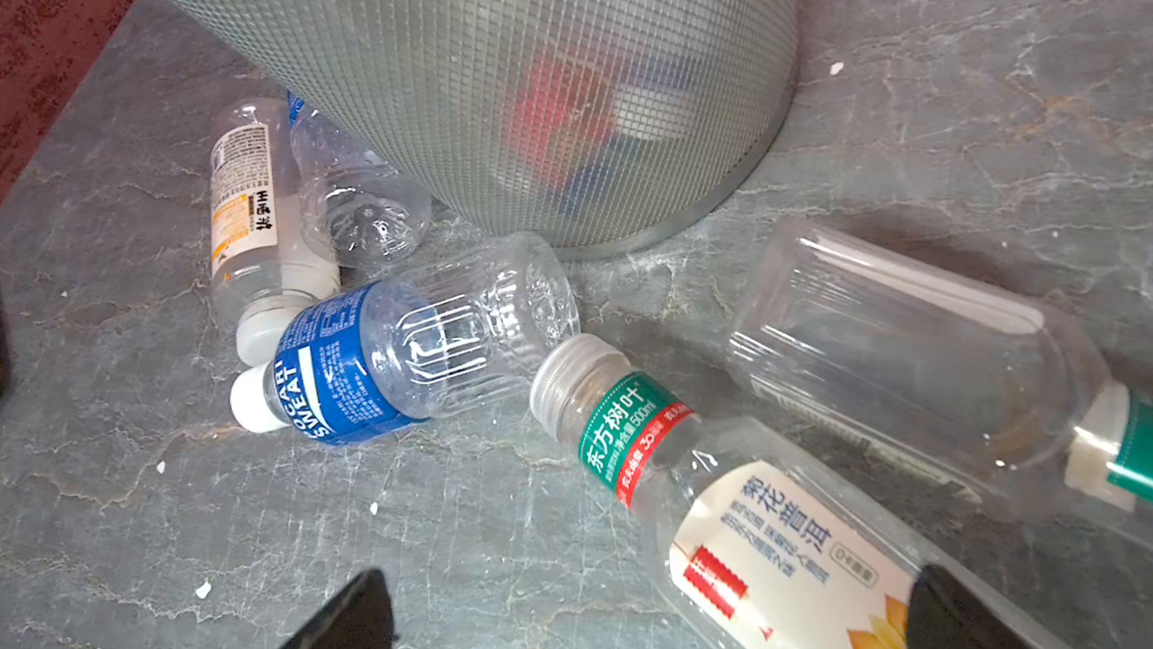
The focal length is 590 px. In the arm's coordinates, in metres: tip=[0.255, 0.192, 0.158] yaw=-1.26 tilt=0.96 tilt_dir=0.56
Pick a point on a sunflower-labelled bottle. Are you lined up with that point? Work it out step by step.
Sunflower-labelled bottle: at (792, 578)
Where the gripper would land, going straight down: (736, 590)
Error right in the picture ≈ 0.017 m
Error up in the picture ≈ 0.003 m
Picture right, in the arm's axes = (cos(yaw), sin(yaw)) = (cos(-1.26), sin(-1.26)) = (0.306, -0.952)
Picture up, in the arm's axes = (-sin(yaw), cos(yaw)) = (0.952, 0.306)
Move = error right × picture right + error up × picture up = 0.017 × (0.306, -0.952) + 0.003 × (0.952, 0.306) = (0.008, -0.015) m
New position = tip + move = (0.255, 0.192) + (0.008, -0.015) = (0.263, 0.177) m
Distance to move = √(0.008² + (-0.015)²) = 0.017 m
Lined up (within 0.02 m)? 0.017 < 0.02, so yes
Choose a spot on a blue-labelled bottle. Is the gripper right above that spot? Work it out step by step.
Blue-labelled bottle: at (357, 368)
Where the gripper would land, going straight down: (736, 590)
Error right in the picture ≈ -0.148 m
Error up in the picture ≈ 0.076 m
Picture right, in the arm's axes = (cos(yaw), sin(yaw)) = (cos(-1.26), sin(-1.26)) = (0.306, -0.952)
Picture up, in the arm's axes = (-sin(yaw), cos(yaw)) = (0.952, 0.306)
Move = error right × picture right + error up × picture up = -0.148 × (0.306, -0.952) + 0.076 × (0.952, 0.306) = (0.027, 0.164) m
New position = tip + move = (0.255, 0.192) + (0.027, 0.164) = (0.282, 0.356) m
Distance to move = √(0.027² + 0.164²) = 0.166 m
Lined up (within 0.02 m)? 0.166 ≥ 0.02, so no
